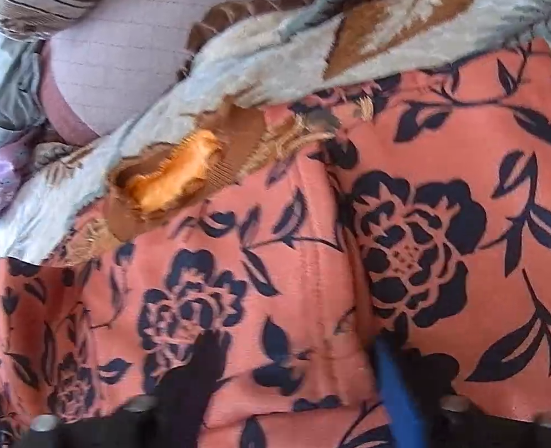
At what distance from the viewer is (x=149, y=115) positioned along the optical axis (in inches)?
14.53

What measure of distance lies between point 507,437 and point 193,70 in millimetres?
419

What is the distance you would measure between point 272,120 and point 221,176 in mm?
48

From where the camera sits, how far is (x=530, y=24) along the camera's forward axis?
156 mm

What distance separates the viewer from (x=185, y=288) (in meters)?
0.162

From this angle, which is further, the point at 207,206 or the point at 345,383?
the point at 207,206

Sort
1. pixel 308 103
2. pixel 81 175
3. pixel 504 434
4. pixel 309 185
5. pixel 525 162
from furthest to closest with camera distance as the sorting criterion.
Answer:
pixel 81 175
pixel 308 103
pixel 309 185
pixel 525 162
pixel 504 434

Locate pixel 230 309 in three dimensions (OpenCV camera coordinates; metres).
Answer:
(-0.019, 0.036, 0.143)

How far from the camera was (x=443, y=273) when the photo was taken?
0.109 meters

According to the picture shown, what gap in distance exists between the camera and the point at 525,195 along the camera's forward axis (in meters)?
0.101

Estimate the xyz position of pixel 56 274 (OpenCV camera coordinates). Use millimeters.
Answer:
(-170, 36, 224)

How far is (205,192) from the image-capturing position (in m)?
0.209

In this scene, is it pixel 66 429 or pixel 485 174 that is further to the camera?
pixel 485 174

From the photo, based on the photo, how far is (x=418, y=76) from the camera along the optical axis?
0.523 feet

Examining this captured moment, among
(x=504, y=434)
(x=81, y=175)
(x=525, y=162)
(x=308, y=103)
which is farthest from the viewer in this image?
(x=81, y=175)

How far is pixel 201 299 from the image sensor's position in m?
0.154

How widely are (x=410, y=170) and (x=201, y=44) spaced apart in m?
0.331

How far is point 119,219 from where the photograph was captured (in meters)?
0.248

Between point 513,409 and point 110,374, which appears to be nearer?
point 513,409

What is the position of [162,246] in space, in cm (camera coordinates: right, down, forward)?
(-6.3, 1.2, 18.3)

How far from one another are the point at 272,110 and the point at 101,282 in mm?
159

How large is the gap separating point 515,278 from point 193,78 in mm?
361

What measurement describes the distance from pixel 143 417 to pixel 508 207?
5.25 inches
